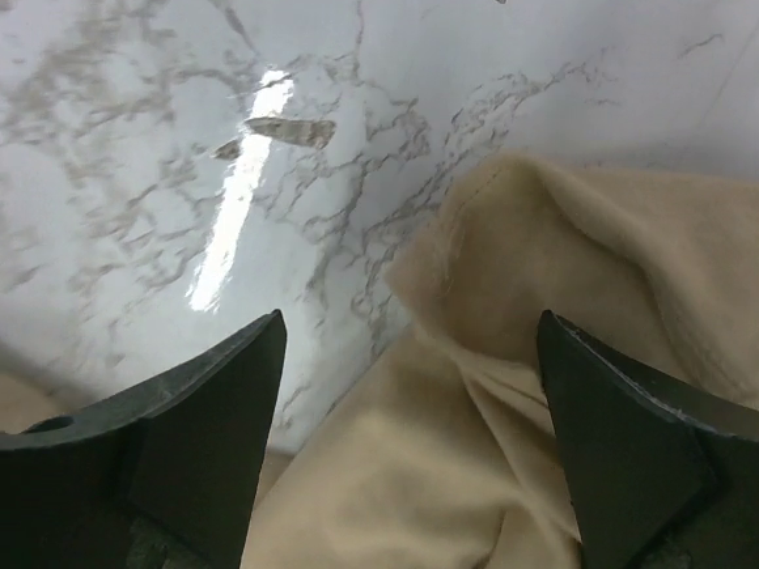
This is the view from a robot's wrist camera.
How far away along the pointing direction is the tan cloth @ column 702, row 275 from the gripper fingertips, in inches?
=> 0.2 inches
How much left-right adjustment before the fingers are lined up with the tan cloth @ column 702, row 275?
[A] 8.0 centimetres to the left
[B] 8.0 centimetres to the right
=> [B] 8.0 centimetres to the right
